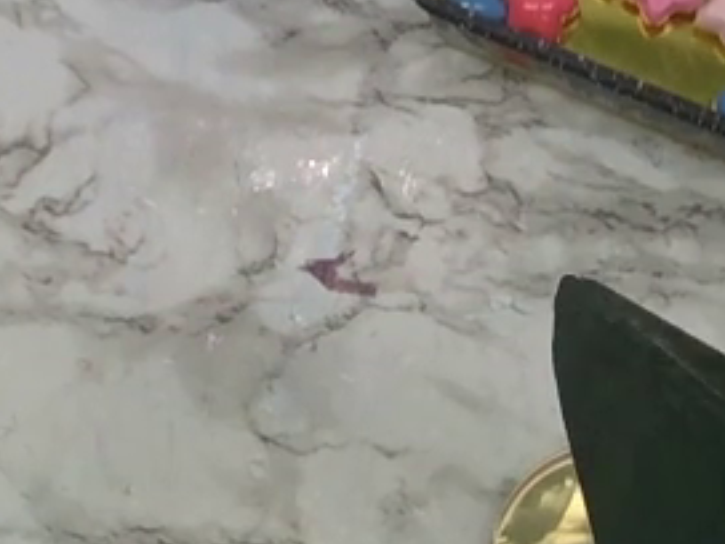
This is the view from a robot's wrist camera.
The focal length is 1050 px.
A string stretched from point (43, 329) to point (643, 140) would measure 22.6 cm.
The image puts point (339, 473) at a depth of 36.0 cm.
From point (278, 28) to point (9, 33) it is 11.4 cm.
Going straight from point (222, 449) to point (403, 337) covers 7.6 cm.
Point (278, 28) sits 37.5 cm from the camera.
Relative to the camera, point (9, 33) sits at a depth of 40.3 cm.
Measured from the camera, point (222, 449) is 37.1 cm away.
